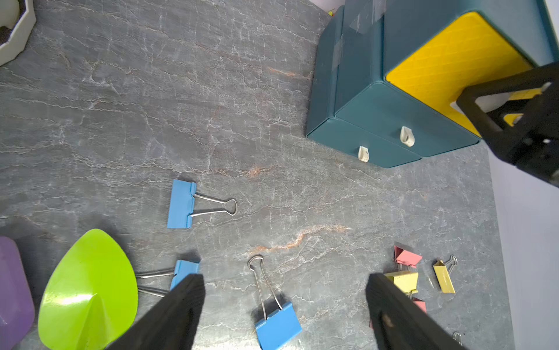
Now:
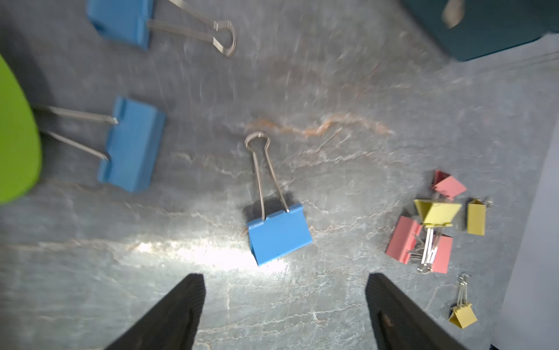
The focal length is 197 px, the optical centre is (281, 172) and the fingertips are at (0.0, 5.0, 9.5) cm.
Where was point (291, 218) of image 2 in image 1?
[284, 314]
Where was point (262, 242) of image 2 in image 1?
[266, 338]
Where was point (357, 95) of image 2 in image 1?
[318, 212]
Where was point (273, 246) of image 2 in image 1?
[274, 339]
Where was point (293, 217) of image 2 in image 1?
[286, 313]
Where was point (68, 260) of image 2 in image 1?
out of view
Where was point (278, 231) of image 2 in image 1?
[277, 326]
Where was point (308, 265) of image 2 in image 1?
out of view
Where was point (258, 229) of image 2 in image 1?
[262, 328]
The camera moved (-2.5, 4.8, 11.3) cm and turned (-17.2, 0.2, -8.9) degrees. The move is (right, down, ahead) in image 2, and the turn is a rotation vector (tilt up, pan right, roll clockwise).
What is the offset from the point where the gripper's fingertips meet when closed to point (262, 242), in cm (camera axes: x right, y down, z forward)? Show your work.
Match in image 1: (266, 338)
Lens distortion: small, but non-square pixels can throw off triangulation
Depth by eye: about 16.1 cm
Right of the camera: about -1.6 cm
Down from the camera: about 5.4 cm
Offset = (right, down, depth) - fingertips = (-1.6, 5.4, 16.1) - (0.0, 5.0, 9.5) = (-1.6, 0.4, 6.6) cm
Would the fingertips close on that exact spot? no
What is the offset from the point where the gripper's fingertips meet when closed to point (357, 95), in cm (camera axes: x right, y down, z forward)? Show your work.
Match in image 1: (318, 212)
Lens distortion: small, but non-square pixels can throw off triangulation
Depth by eye: about 20.5 cm
Right of the camera: about 7.9 cm
Down from the camera: about -7.5 cm
Offset = (right, down, depth) - fingertips = (7.9, -7.5, 20.5) - (0.0, 5.0, 9.5) = (7.9, -12.5, 11.0) cm
Would the fingertips close on that exact spot? no
